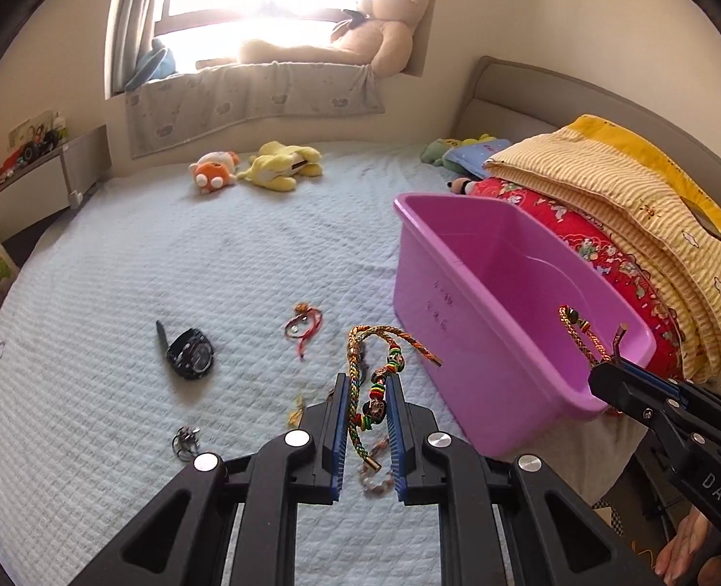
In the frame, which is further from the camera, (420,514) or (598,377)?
(420,514)

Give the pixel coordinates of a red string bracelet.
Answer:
[302,323]

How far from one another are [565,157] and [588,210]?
5.49 inches

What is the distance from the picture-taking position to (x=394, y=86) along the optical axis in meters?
1.197

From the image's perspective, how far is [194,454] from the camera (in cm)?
26.4

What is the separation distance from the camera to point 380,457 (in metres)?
0.304

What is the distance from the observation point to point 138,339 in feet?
1.226

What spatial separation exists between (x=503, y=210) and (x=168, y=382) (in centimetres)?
59.5

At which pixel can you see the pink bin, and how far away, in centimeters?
(464, 216), 45.7 centimeters

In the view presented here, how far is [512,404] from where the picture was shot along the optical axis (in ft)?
0.772

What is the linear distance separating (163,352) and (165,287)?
0.153 metres

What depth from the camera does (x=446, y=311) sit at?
32.2 cm

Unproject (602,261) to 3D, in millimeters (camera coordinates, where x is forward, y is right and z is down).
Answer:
(365, 395, -57)

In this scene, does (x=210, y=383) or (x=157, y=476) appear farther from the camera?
(x=210, y=383)

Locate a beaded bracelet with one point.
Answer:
[375, 482]

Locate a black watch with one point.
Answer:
(189, 354)

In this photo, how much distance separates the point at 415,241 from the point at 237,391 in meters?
0.295

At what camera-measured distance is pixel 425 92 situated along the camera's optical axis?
127.0cm

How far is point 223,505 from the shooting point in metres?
0.059

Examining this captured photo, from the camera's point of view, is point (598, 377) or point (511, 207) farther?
point (511, 207)

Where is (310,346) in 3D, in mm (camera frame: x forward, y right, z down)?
(411, -70, 75)
